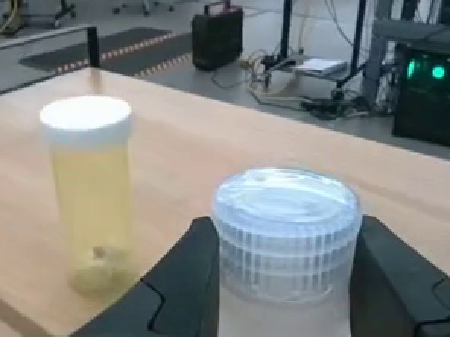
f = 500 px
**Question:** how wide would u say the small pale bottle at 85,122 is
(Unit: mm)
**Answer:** Approximately 22 millimetres.

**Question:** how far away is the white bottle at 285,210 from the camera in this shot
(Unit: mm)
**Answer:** Approximately 96 millimetres.

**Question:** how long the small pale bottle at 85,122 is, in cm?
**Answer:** Approximately 6.6 centimetres.

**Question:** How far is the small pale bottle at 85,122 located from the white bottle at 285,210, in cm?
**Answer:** Approximately 7.1 centimetres.

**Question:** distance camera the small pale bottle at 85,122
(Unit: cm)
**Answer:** Approximately 14.1 centimetres.

